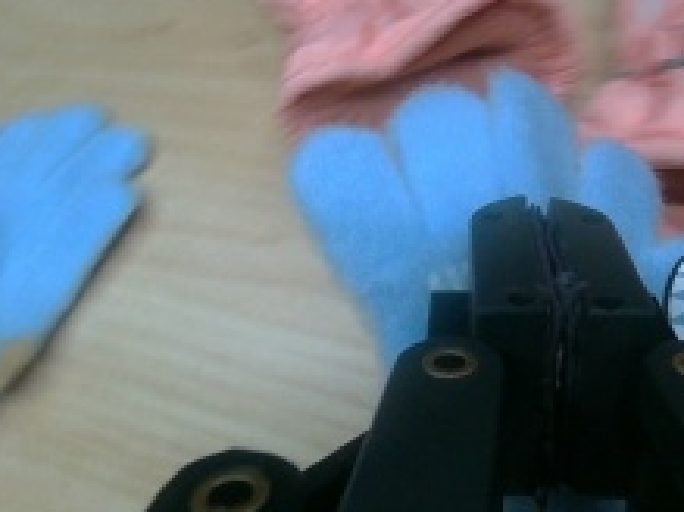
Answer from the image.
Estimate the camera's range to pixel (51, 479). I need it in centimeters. About 19.9cm.
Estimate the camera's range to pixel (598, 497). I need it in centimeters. About 7.5cm.
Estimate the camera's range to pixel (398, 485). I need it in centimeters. About 5.6cm.
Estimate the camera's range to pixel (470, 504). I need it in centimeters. About 5.3cm.
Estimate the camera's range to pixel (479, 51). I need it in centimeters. About 21.2cm.
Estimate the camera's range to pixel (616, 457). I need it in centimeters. About 7.3cm.
